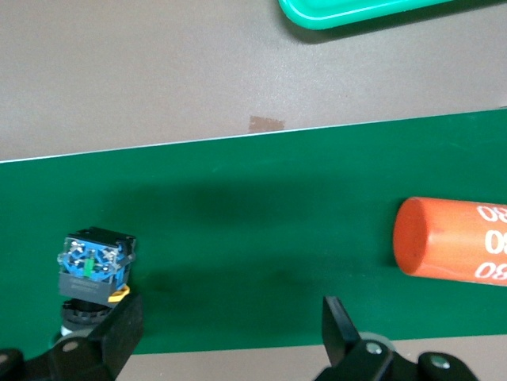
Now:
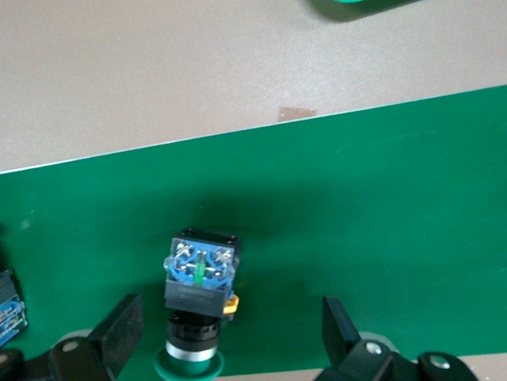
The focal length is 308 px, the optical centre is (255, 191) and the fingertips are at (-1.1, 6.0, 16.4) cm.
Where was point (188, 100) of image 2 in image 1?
[168, 104]
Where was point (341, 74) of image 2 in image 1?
[307, 90]
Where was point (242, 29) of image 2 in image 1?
[220, 43]
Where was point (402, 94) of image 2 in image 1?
[360, 112]
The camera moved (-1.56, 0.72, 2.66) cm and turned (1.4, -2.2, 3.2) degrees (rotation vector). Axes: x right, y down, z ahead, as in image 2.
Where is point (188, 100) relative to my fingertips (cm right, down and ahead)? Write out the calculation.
Same point in image 1: (168, 104)
Lens distortion: small
With the camera's turn undone = (168, 104) rotated by (-1.4, 2.2, -3.2) degrees = (177, 117)
Shift in y = 117 - 100 = 17 px
Pixels from centre = 117 - 191 = -74 px
Depth = (focal length * move down - pixels from centre * move ahead) / shift = (308 * 0.72 - (-74) * 2.66) / 17 = (221.76 - (-196.84)) / 17 = 418.6 / 17 = 24.6 cm
Right of the camera = (x - centre x) * depth / focal length = (188 - 255) * 24.6 / 308 = -5.4 cm
Down from the camera = (y - centre y) * depth / focal length = (100 - 191) * 24.6 / 308 = -7.3 cm
From the fingertips = (right, down, depth) - fingertips = (-5.4, -7.3, 24.6) - (-1.1, 6.0, 16.4) = (-4.3, -13.3, 8.2) cm
Between the fingers? no
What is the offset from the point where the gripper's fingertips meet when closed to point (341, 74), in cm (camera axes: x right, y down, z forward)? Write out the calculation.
Same point in image 1: (307, 90)
Lens distortion: small
With the camera's turn undone = (307, 90) rotated by (-1.4, 2.2, -3.2) degrees = (313, 95)
Shift in x = 313 - 341 = -28 px
Pixels from centre = 313 - 255 = 58 px
Depth = (focal length * move right - pixels from centre * move ahead) / shift = (308 * (-1.56) - 58 * 2.66) / (-28) = (-480.48 - 154.28) / (-28) = -634.76 / (-28) = 22.7 cm
Right of the camera = (x - centre x) * depth / focal length = (341 - 255) * 22.7 / 308 = 6.3 cm
Down from the camera = (y - centre y) * depth / focal length = (74 - 191) * 22.7 / 308 = -8.6 cm
From the fingertips = (right, down, depth) - fingertips = (6.3, -8.6, 22.7) - (-1.1, 6.0, 16.4) = (7.4, -14.6, 6.3) cm
Between the fingers? no
